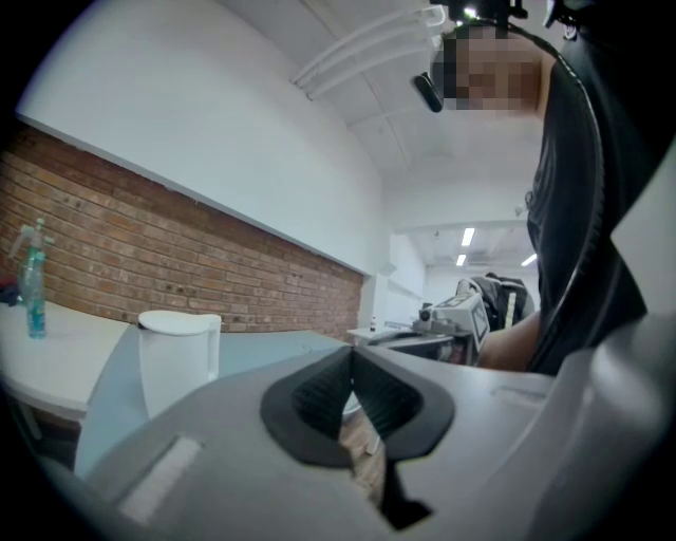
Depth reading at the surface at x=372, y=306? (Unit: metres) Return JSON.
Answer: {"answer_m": 1.95}
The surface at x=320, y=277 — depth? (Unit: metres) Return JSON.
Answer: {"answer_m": 1.43}
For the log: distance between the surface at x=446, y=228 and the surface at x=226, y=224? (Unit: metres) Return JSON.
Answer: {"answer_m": 2.30}
